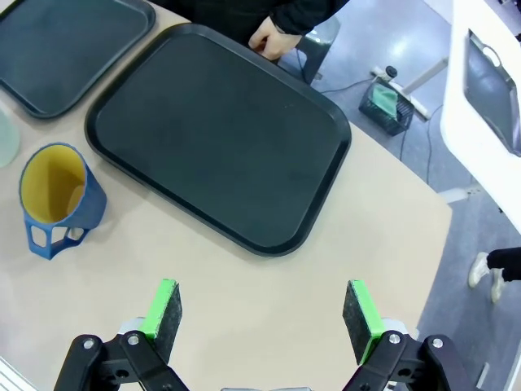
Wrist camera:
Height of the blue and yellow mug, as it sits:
12 cm
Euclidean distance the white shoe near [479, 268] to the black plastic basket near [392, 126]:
111 cm
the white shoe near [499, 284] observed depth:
158 cm
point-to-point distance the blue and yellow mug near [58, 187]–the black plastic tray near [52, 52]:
26 cm
